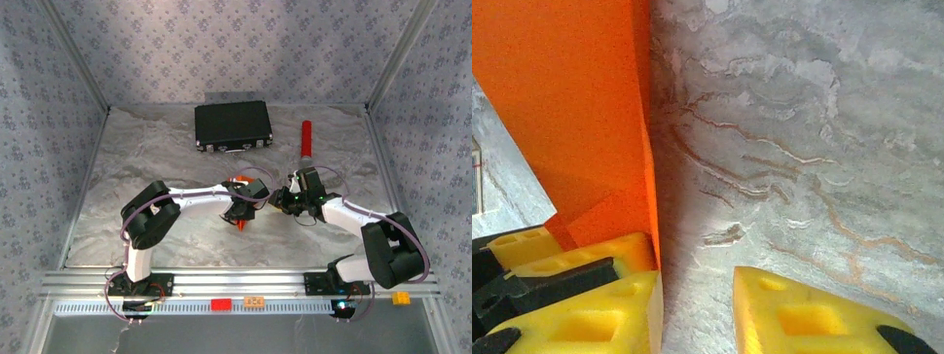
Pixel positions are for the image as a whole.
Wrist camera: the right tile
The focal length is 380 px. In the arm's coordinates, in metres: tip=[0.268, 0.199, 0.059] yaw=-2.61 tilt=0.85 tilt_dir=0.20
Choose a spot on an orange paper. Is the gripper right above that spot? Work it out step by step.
Orange paper: at (567, 84)
Spot straight below the gripper: (800, 231)
Gap right in the image ~ -0.099 m
Gap up in the image ~ 0.047 m
Image right, in the arm's axes = (cos(yaw), sin(yaw)) = (cos(-2.61), sin(-2.61)) = (-0.862, -0.507)
Image up, in the arm's axes = (-sin(yaw), cos(yaw)) = (0.507, -0.862)
Move = gap right * image right + gap up * image up = -0.099 * (-0.862, -0.507) + 0.047 * (0.507, -0.862) = (0.109, 0.010) m
Goal = tip + move = (0.268, 0.199) + (0.109, 0.010) = (0.377, 0.209) m
Distance to move = sqrt(0.109**2 + 0.010**2) = 0.109 m
Lined up (within 0.02 m)? 0.109 >= 0.02, so no
